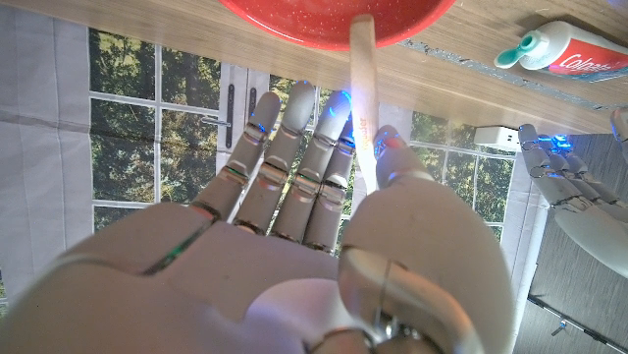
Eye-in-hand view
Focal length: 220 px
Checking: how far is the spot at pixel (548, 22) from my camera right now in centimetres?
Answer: 20.4cm
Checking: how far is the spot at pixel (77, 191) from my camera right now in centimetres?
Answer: 44.6cm
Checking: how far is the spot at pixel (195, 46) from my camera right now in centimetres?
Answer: 40.5cm
